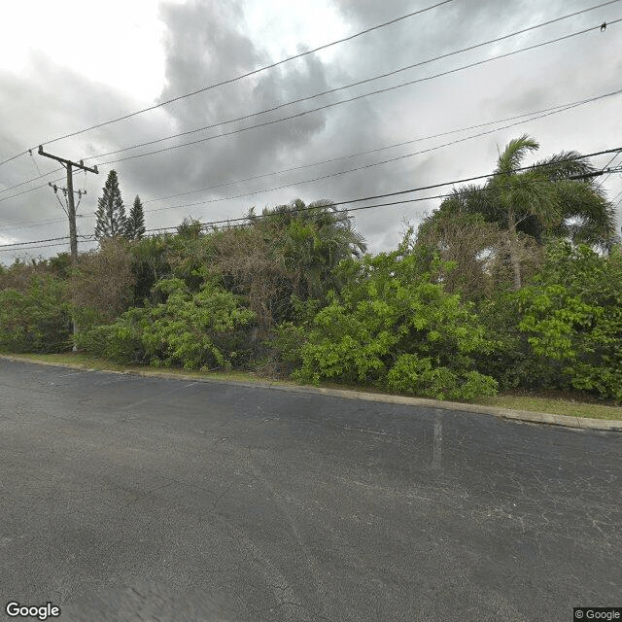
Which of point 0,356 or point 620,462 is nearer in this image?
point 620,462

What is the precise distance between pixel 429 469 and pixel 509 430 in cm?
216

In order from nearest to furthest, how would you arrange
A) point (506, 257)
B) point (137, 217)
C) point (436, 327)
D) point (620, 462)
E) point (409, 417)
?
point (620, 462)
point (409, 417)
point (436, 327)
point (506, 257)
point (137, 217)

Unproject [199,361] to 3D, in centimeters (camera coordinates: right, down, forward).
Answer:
(-336, 151, 963)

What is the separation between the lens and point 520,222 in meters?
12.5

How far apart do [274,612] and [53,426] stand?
505 cm

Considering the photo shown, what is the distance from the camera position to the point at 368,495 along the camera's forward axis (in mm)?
3045

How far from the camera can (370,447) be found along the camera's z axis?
418cm

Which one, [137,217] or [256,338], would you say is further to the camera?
[137,217]

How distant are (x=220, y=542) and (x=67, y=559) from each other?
102 cm

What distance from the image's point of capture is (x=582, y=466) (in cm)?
367

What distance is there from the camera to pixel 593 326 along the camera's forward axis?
631cm

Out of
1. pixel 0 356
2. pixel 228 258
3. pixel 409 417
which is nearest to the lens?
pixel 409 417

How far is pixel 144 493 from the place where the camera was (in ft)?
10.1

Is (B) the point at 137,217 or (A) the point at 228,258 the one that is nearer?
(A) the point at 228,258

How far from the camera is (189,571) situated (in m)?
2.12

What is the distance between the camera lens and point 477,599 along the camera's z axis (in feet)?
6.31

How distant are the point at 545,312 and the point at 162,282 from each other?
1080 centimetres

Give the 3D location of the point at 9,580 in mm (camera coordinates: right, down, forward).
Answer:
(-1931, 1726, 2043)

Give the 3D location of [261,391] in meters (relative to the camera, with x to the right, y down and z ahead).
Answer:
(-1.14, 1.86, 7.42)

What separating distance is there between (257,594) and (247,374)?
7.27m

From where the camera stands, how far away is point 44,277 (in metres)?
17.8

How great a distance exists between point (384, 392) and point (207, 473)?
442cm
